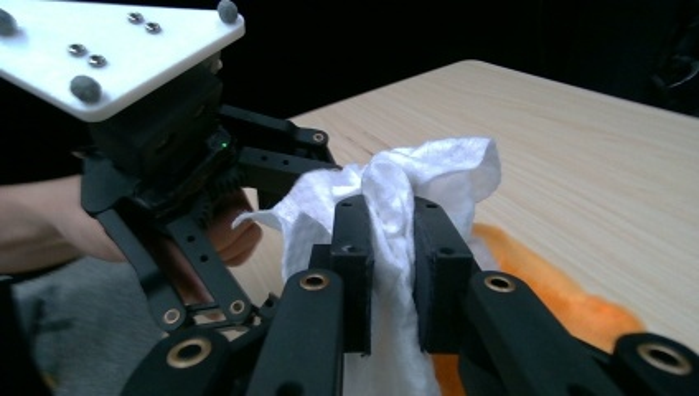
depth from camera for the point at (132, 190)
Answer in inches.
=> The camera is 5.7 in from the point at (132, 190).
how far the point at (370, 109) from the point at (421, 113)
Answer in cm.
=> I get 7.8 cm.
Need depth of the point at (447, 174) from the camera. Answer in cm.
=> Close to 9.7 cm.
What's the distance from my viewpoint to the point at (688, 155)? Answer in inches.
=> It's about 14.4 in away.
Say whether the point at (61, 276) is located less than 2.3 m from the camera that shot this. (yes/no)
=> yes
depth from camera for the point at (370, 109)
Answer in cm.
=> About 54.3 cm from the camera.
